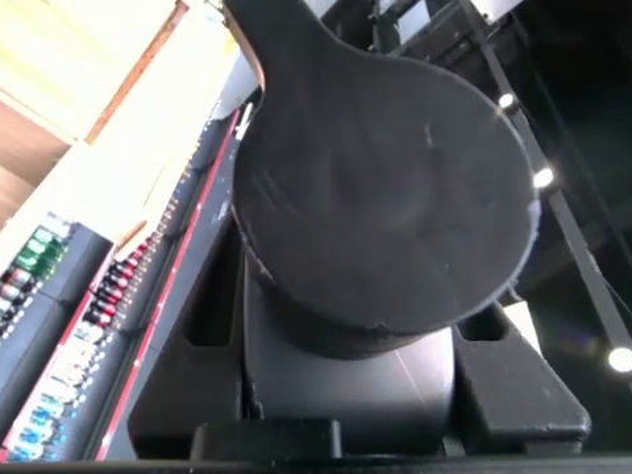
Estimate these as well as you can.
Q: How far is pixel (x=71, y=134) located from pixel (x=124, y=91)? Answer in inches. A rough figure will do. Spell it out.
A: Five inches
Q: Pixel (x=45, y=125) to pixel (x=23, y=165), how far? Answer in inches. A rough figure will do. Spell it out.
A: Four inches
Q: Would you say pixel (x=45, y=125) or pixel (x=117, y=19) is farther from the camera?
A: Pixel (x=45, y=125)
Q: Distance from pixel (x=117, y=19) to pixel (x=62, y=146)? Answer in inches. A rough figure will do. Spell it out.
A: Ten inches
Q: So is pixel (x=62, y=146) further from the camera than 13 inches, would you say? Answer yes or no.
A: Yes
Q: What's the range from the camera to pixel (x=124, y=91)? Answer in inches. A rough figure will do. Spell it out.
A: Twenty-six inches
